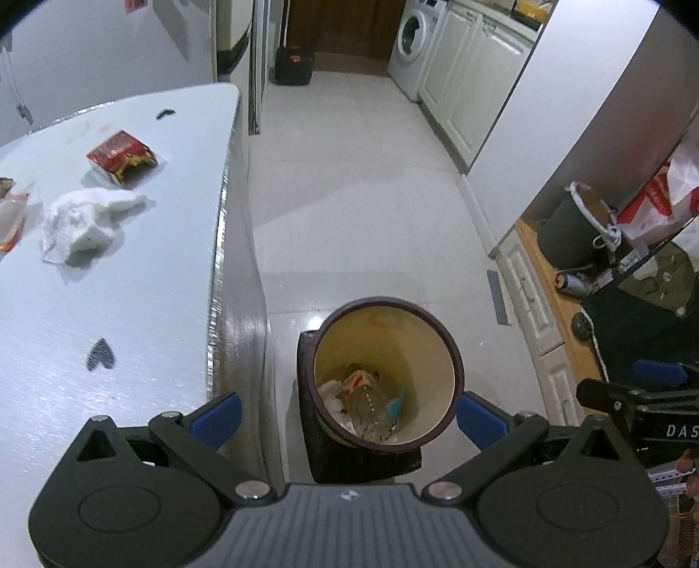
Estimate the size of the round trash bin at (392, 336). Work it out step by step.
Real size ~ 25.0 cm
Edges: (358, 300), (411, 449)
Size in the image = sqrt((411 - 358)**2 + (449 - 300)**2) = 158 px
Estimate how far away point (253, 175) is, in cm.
133.8
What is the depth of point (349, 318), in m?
0.548
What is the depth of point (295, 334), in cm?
105.4
